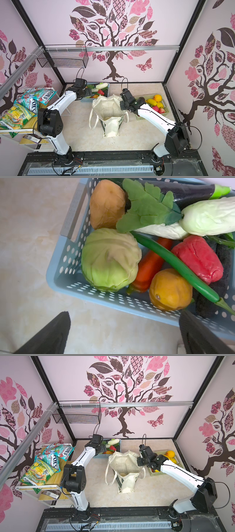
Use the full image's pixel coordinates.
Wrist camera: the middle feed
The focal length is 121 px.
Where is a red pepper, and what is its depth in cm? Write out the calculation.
Position in the image: (195, 258)
Edge pixels: (190, 269), (211, 248)
Span in the image = √((211 − 190)² + (269 − 248)²) = 30 px
Actual span ≈ 4.2 cm
Depth = focal length × actual span / span in the image = 121 × 4.2 / 30 = 16.9 cm
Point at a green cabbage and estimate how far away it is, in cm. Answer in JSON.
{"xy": [109, 259], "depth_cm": 15.6}
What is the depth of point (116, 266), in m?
0.158
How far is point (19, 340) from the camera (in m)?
0.208
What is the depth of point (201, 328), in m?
0.074
